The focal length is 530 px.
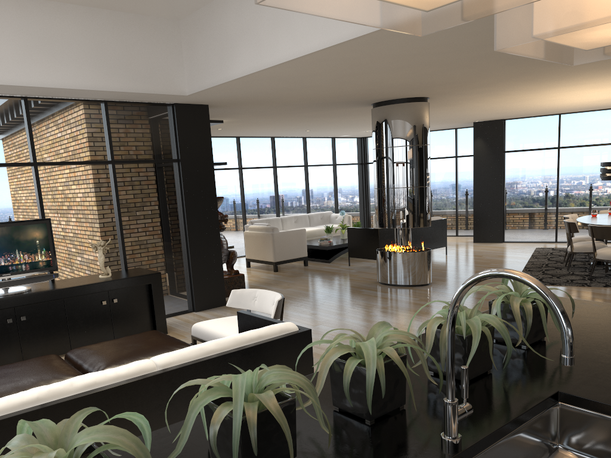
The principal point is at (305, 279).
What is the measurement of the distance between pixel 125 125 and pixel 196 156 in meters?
0.95

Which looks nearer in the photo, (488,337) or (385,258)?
(488,337)

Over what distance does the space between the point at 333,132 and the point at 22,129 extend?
25.4 ft

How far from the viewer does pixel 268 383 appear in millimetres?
1162

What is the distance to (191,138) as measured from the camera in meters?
6.86

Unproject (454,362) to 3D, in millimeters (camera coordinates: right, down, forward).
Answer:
(330, 184, 1169)

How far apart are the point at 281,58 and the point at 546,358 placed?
4.04 metres

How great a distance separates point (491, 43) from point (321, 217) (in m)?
8.97

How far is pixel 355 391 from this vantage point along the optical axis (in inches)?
53.0

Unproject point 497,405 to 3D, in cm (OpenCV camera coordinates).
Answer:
(51, 33, 139)

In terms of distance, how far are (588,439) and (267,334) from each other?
2046 millimetres

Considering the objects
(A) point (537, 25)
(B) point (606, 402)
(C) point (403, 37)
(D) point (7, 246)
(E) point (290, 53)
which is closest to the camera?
(B) point (606, 402)

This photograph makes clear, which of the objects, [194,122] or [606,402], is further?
[194,122]

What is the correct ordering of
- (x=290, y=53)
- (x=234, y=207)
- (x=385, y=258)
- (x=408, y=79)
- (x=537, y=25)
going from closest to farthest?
(x=537, y=25)
(x=290, y=53)
(x=408, y=79)
(x=385, y=258)
(x=234, y=207)

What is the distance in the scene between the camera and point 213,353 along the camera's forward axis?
2.97m

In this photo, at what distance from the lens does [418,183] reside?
7.65 m

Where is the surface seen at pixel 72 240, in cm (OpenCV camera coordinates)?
(-272, -45, 615)

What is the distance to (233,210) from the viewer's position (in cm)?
1211

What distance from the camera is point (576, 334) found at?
1.93 meters

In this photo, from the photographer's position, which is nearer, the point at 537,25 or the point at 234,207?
the point at 537,25

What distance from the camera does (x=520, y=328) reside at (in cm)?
172

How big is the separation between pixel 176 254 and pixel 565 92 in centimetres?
620

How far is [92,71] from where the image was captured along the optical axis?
5480 mm
